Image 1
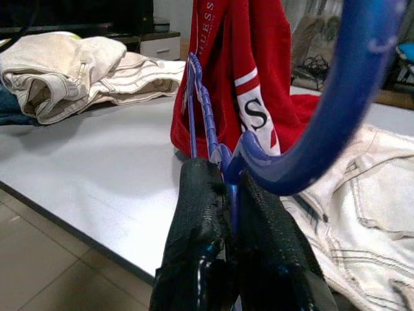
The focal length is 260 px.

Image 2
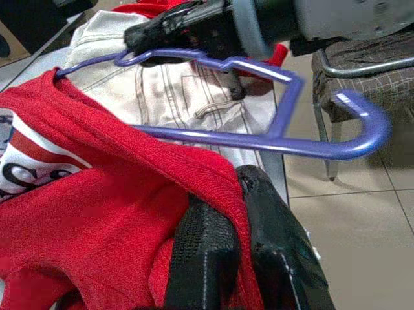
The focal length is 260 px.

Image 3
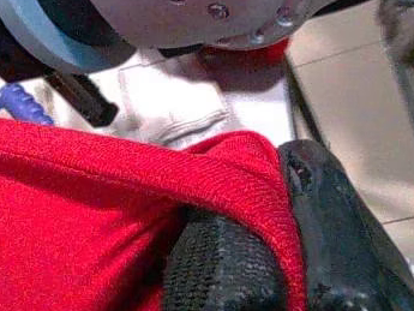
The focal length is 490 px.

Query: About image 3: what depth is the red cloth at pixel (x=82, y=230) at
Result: 3.6 inches.
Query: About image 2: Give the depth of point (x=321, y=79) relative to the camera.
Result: 31.4 inches.
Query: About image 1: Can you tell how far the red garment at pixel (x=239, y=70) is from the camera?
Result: 10.7 inches.
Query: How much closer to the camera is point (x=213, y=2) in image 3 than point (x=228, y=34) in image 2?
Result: 1.1 inches.
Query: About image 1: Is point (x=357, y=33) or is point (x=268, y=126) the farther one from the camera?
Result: Point (x=268, y=126).
